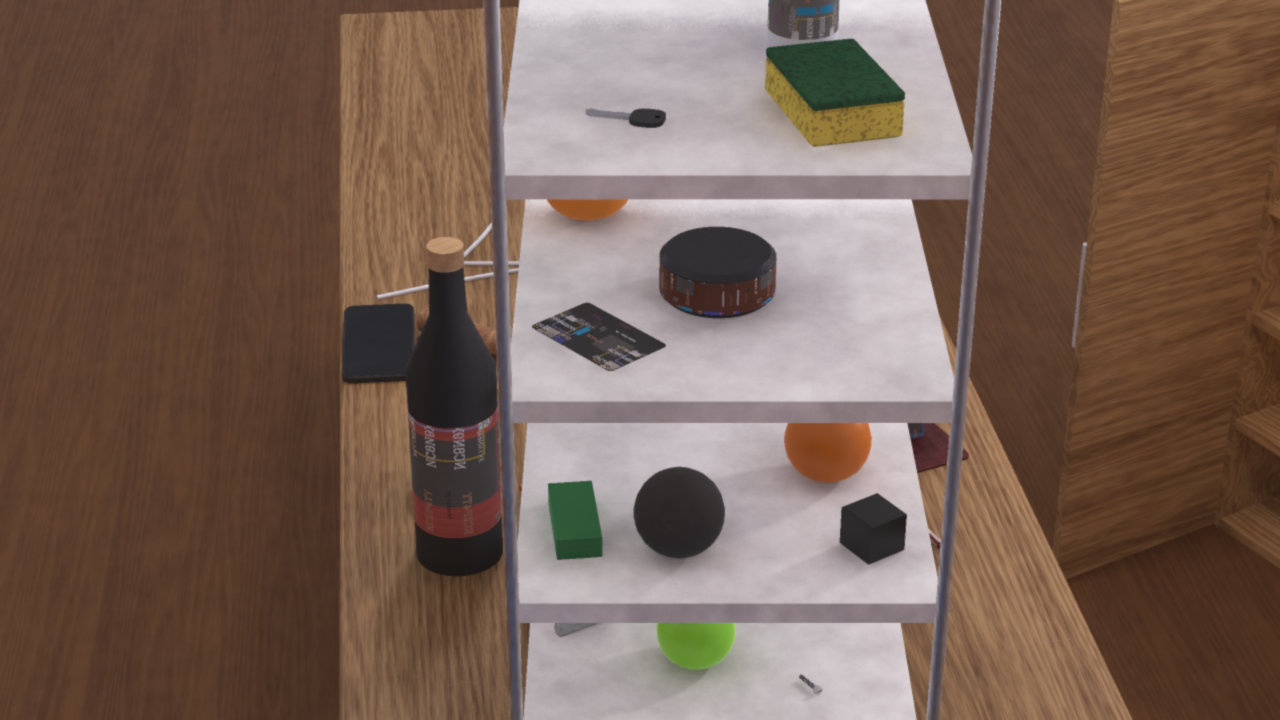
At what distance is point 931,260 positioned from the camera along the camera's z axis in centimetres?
397.2

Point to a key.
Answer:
(634, 117)

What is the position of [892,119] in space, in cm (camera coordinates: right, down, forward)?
(16.5, -15.7, 146.6)

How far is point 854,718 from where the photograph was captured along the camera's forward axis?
1.745m

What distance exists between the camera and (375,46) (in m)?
2.977

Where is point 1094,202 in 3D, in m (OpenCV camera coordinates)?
(0.574, -0.199, 2.839)

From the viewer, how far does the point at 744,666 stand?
180.1cm

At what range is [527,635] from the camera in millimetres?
1865

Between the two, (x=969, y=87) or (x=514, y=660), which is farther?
(x=969, y=87)

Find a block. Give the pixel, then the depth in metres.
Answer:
(574,520), 1.653 metres

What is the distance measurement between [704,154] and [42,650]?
6.020ft

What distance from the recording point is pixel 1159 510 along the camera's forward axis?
3174mm

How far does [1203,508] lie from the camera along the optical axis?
3.225 m

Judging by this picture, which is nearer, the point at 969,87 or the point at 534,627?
the point at 534,627

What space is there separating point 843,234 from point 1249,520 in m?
1.712

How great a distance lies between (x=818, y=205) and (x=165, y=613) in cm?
159.4

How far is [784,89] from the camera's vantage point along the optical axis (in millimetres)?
1497

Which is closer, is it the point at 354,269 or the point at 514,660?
the point at 514,660

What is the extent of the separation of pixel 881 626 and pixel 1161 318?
4.192 ft
